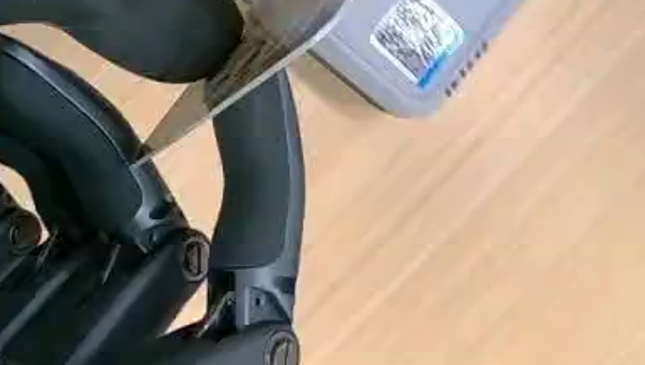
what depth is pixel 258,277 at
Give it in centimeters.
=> 13.0 cm, roughly.
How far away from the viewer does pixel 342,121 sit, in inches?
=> I'd say 10.1 in.
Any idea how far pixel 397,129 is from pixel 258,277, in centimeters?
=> My estimate is 14.5 cm.
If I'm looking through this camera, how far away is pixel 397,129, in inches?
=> 10.4 in, roughly.
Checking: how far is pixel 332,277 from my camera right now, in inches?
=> About 10.9 in.
